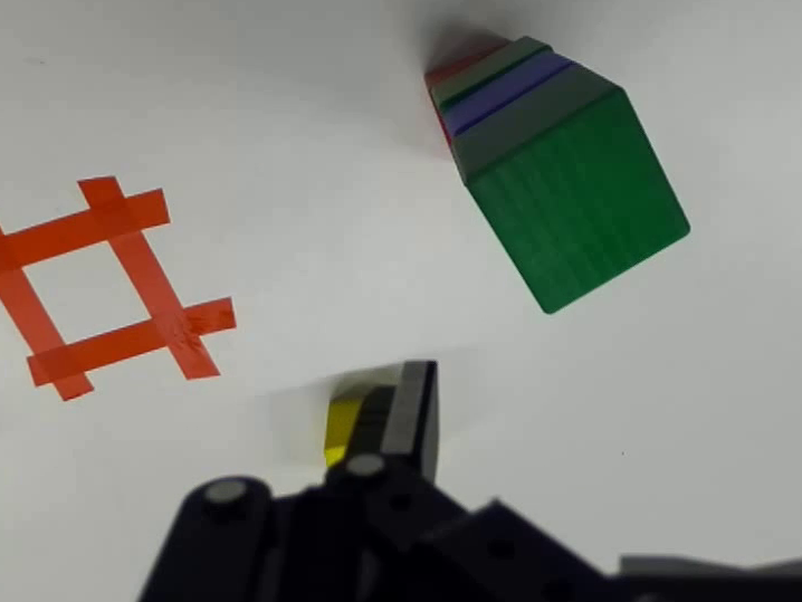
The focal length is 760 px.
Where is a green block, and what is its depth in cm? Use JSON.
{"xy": [562, 172], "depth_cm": 20.8}
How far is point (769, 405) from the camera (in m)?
0.505
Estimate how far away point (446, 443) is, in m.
0.479
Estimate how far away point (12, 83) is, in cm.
36.3
